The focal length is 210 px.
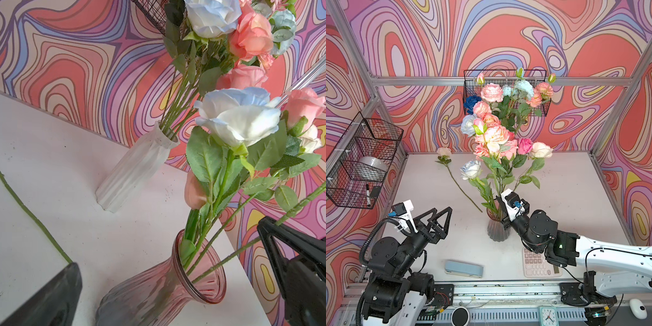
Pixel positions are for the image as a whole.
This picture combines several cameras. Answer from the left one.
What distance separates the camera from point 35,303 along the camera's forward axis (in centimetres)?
7.8

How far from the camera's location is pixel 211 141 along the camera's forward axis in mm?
216

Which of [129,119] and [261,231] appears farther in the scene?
[129,119]

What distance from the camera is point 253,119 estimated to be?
17.1cm

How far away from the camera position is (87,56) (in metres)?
0.60

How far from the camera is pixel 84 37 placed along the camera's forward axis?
22.38 inches

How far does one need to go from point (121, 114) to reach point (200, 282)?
0.58 meters

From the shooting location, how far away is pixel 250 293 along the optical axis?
0.72 meters

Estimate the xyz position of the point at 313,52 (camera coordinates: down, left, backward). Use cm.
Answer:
(-42.7, -62.7, -79.5)

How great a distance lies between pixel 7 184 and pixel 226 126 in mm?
426

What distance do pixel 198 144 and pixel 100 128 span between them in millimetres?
604

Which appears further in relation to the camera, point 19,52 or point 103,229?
point 19,52

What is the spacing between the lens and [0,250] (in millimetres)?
354

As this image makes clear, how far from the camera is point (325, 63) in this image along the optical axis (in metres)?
0.81

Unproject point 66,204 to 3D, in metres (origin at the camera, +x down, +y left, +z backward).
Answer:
(0.084, 0.204, -0.478)

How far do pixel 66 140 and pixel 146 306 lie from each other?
1.503ft

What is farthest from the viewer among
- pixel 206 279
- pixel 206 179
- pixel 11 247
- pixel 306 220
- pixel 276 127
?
pixel 306 220
